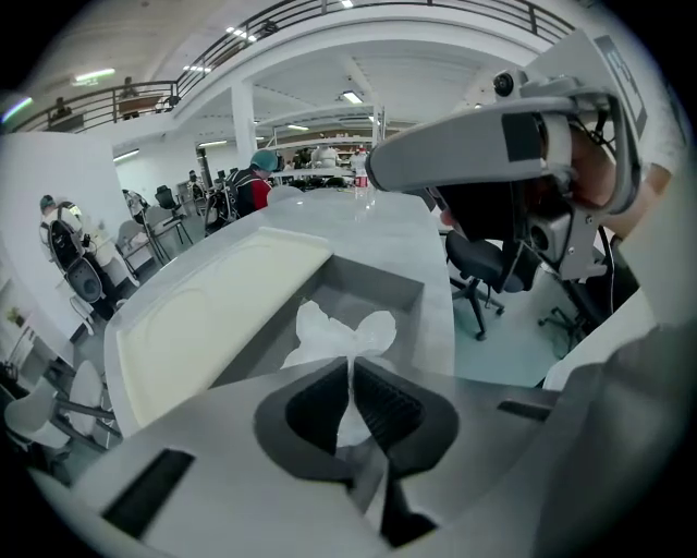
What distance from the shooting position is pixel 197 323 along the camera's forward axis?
11.5 cm

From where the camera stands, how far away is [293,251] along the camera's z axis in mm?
205

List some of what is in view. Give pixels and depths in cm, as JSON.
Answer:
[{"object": "cream lid", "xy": [207, 317], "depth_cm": 12.1}]

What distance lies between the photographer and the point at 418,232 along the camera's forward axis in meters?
0.43

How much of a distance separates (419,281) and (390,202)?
620mm

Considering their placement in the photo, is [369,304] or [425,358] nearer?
[425,358]

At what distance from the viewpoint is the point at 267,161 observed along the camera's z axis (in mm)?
1034

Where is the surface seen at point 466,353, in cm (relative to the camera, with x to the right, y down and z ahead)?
(78.6, 50.0, 90.0)

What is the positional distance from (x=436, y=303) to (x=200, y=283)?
31.7 cm

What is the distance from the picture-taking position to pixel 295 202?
70.3 cm

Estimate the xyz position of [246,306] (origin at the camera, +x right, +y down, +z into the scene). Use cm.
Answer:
(-9.3, 2.6, 13.6)

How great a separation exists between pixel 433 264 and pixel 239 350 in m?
0.34

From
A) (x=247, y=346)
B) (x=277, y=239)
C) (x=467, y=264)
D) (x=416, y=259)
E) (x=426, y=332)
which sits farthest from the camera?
(x=467, y=264)

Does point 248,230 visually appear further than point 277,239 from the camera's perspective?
Yes

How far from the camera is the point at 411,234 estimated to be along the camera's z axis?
414 mm

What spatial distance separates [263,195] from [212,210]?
0.43m

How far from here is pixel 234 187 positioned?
97.2 centimetres

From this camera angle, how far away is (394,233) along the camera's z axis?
1.375 feet
